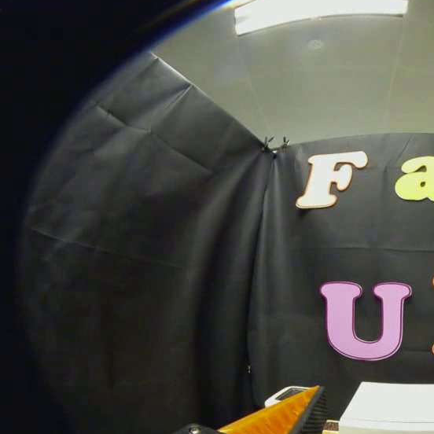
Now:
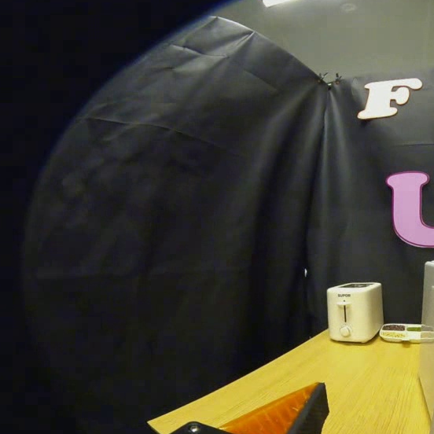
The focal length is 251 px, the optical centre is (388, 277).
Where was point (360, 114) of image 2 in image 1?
[298, 201]
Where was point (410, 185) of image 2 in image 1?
[343, 298]
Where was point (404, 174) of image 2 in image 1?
[337, 285]
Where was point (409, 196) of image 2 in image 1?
[342, 308]
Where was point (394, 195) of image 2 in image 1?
[327, 306]
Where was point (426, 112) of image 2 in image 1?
[366, 203]
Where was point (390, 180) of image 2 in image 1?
[324, 289]
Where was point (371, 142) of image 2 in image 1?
[307, 239]
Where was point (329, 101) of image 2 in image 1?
[271, 175]
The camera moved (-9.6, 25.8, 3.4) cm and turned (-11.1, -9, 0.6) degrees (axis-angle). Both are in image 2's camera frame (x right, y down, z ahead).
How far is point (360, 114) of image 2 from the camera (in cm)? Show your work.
In image 1: (298, 201)
Lens distortion: too large to triangulate
Estimated depth ~ 85.0 cm
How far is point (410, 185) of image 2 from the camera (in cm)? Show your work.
In image 1: (343, 298)
Lens distortion: too large to triangulate
Estimated depth ~ 80.7 cm
